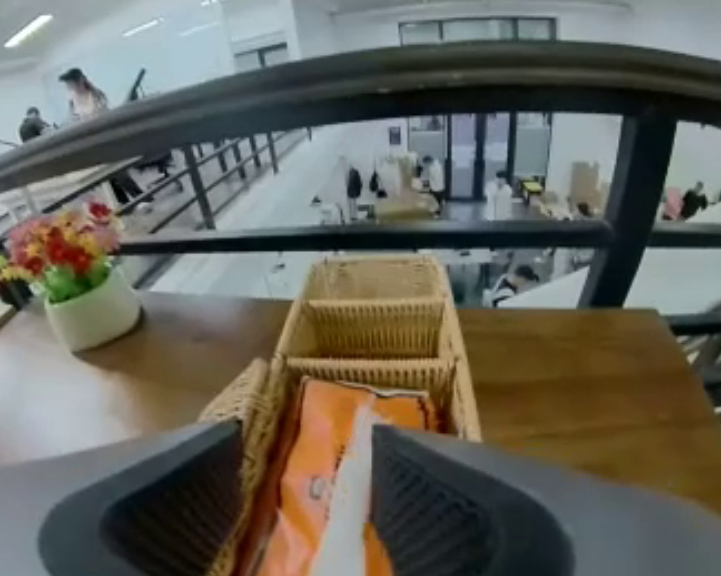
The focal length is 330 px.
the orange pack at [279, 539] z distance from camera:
0.144 m
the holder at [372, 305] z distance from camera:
0.286 m
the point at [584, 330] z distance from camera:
0.354 m
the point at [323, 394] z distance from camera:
0.215 m
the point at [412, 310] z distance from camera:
0.284 m
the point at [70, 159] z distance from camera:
0.413 m
